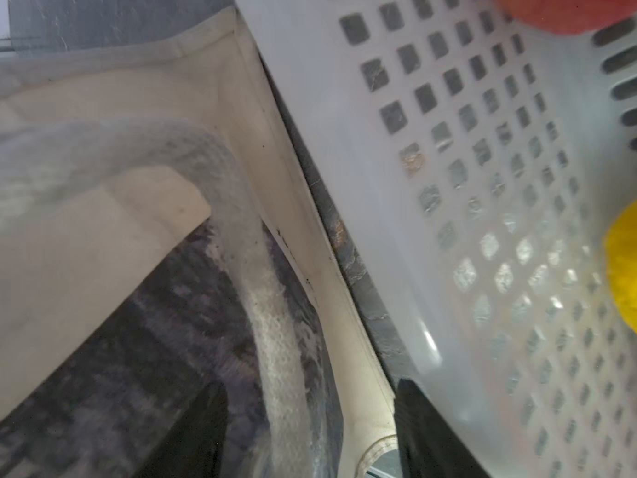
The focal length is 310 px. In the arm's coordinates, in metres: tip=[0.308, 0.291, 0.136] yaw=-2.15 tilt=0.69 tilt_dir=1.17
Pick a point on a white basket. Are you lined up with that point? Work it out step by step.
White basket: at (479, 210)
Going straight down, the gripper lands at: (440, 220)
Gap right in the picture ≈ 0.024 m
Gap up in the picture ≈ 0.049 m
Picture right, in the arm's axes = (cos(yaw), sin(yaw)) = (cos(-2.15), sin(-2.15)) = (-0.547, -0.837)
Picture up, in the arm's axes = (-sin(yaw), cos(yaw)) = (0.837, -0.547)
Move = gap right * picture right + gap up * picture up = 0.024 * (-0.547, -0.837) + 0.049 * (0.837, -0.547) = (0.028, -0.047) m
Goal = tip + move = (0.308, 0.291) + (0.028, -0.047) = (0.336, 0.244) m
Distance to move = sqrt(0.028^2 + (-0.047)^2) = 0.055 m
Lined up (within 0.02 m)? 0.055 >= 0.02, so no
